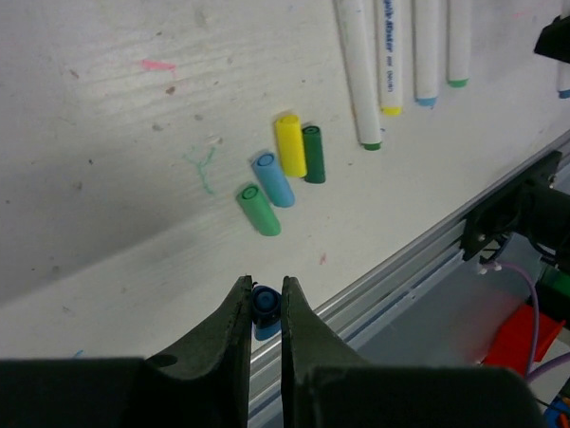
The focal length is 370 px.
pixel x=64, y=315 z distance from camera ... 15.9 centimeters.
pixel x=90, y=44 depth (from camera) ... 12.3 centimeters.
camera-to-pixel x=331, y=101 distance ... 19.9 centimeters.
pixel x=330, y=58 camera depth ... 18.5 centimeters.
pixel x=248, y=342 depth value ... 10.6 centimeters.
